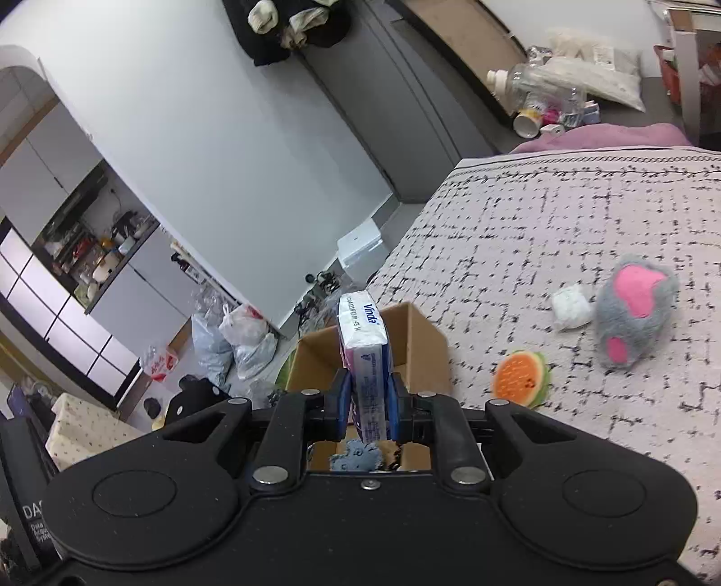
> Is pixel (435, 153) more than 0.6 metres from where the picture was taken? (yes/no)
Yes.
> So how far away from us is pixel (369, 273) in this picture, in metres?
1.38
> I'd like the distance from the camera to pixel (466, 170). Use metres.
0.62
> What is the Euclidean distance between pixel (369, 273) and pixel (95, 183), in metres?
2.30
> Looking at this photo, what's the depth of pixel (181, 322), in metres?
2.25
